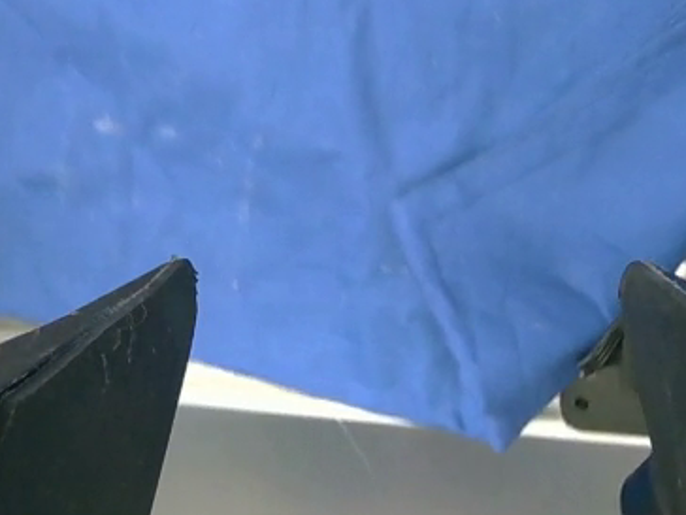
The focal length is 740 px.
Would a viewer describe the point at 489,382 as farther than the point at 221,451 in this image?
No

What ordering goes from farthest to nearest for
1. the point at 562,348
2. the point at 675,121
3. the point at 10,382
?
1. the point at 562,348
2. the point at 675,121
3. the point at 10,382

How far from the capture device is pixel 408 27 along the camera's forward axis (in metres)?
0.32

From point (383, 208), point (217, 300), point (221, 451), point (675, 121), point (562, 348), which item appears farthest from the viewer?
point (221, 451)

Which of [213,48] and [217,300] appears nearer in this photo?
[213,48]

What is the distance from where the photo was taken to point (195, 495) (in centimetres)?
47.9

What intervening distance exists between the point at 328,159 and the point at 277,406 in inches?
5.83

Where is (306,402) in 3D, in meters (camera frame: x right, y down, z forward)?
(-0.019, 0.079, 0.417)

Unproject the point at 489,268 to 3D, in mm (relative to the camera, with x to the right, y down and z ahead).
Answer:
(68, 5, 343)

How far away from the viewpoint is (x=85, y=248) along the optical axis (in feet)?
1.49

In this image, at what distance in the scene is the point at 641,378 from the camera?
5.36 inches

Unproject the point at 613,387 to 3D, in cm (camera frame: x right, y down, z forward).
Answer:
(12.0, 5.8, 32.6)

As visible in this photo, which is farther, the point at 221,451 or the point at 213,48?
the point at 221,451

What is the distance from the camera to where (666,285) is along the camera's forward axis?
0.12 m

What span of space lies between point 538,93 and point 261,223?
161 millimetres

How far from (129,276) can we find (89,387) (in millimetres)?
351

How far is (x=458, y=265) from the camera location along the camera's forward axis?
349 mm

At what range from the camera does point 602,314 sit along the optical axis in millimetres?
318

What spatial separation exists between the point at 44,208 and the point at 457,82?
0.27 meters

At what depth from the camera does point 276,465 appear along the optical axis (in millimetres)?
441

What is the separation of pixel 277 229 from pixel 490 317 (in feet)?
0.39

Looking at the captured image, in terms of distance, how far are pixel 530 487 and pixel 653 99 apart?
0.653ft

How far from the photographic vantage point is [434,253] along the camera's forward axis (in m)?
0.35
